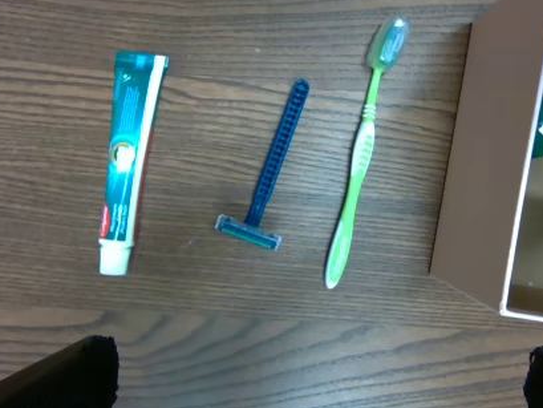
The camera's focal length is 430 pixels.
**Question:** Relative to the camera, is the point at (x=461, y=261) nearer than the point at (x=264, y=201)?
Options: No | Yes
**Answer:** Yes

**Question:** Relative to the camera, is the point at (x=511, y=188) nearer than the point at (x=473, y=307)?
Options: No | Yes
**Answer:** Yes

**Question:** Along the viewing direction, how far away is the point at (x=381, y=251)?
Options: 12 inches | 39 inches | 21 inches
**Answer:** 12 inches

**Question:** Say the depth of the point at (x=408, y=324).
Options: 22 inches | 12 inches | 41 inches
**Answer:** 12 inches

